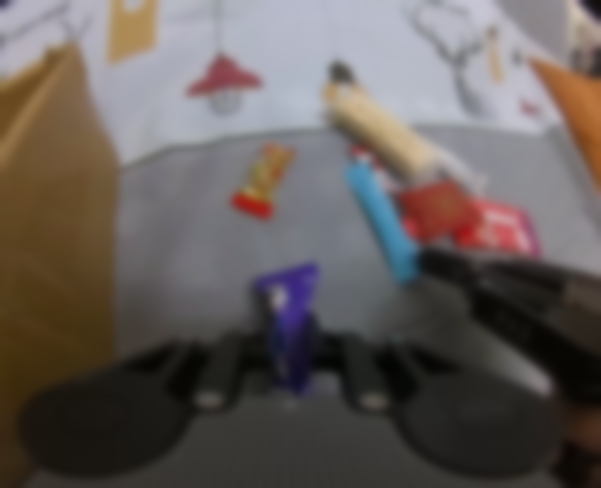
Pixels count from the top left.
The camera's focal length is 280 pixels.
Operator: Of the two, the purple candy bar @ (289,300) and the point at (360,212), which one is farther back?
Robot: The point at (360,212).
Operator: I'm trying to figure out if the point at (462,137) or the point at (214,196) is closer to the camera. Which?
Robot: The point at (214,196).
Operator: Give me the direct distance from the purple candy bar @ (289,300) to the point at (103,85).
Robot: 0.288 metres.
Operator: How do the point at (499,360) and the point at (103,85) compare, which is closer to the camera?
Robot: The point at (499,360).
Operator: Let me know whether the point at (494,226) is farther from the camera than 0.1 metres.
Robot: Yes.
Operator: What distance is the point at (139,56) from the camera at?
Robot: 0.207 metres.
